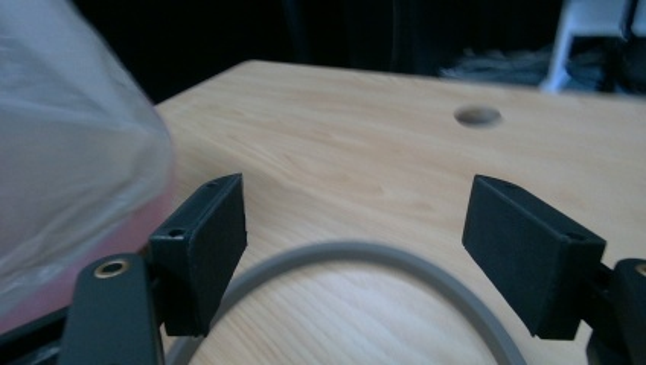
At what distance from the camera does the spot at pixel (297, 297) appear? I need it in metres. Maybe 0.240 metres.
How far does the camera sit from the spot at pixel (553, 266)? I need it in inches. The depth is 2.7 inches.
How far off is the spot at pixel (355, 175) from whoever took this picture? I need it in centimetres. Roughly 34.1 centimetres from the viewpoint.
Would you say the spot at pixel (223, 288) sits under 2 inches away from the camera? no
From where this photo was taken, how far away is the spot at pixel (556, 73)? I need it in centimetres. The depth is 151.6 centimetres.
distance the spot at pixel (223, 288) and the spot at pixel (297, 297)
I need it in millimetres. About 167 millimetres.
